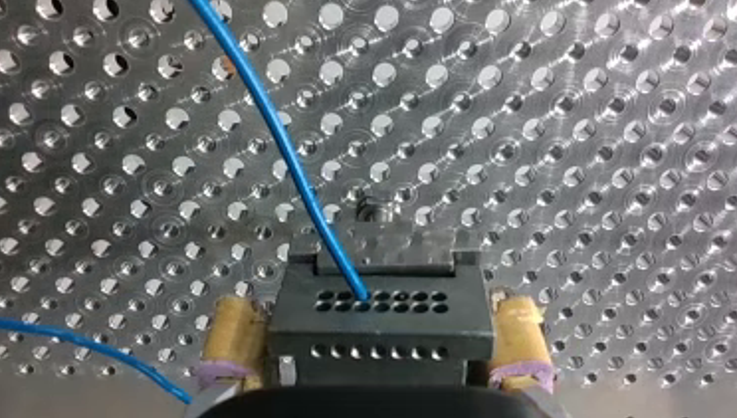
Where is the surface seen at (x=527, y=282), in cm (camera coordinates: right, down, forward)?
(7.2, 3.3, 26.9)

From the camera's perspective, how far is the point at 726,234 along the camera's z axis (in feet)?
0.848

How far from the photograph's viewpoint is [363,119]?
0.234m

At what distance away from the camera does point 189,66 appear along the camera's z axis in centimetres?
22.4

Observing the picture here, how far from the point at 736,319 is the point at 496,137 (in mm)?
152

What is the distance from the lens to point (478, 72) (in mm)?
226

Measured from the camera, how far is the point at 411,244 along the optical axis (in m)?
0.125

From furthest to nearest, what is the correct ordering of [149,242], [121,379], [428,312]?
[121,379]
[149,242]
[428,312]

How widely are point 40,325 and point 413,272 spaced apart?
22.5 cm

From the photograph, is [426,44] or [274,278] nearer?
[426,44]

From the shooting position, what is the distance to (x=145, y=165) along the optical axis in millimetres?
242

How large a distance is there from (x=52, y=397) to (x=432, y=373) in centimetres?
26.0

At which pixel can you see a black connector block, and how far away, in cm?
(377, 323), 11.2 cm

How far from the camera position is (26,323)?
27.4 centimetres

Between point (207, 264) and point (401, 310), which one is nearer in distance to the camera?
point (401, 310)

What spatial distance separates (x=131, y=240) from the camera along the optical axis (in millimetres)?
257

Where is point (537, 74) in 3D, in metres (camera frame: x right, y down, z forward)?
(0.064, -0.050, 0.226)

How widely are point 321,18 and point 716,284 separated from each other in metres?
0.209

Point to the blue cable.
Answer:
(272, 125)
